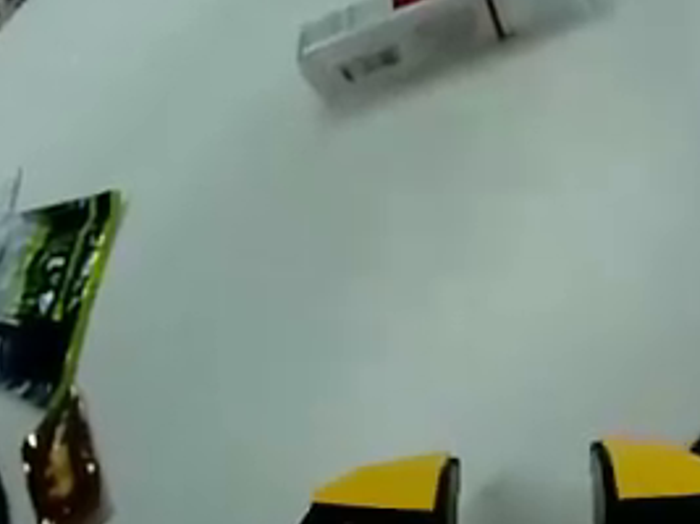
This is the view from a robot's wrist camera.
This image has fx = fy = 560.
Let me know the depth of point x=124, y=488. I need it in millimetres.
About 191 millimetres.
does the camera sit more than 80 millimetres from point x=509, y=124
yep
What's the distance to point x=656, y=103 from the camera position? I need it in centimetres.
Depth: 15.8 centimetres.
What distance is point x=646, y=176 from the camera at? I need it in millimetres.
Somewhere near 149 millimetres.
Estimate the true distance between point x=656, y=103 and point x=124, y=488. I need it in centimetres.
They're about 24.0 centimetres apart.
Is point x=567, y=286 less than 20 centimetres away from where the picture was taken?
yep
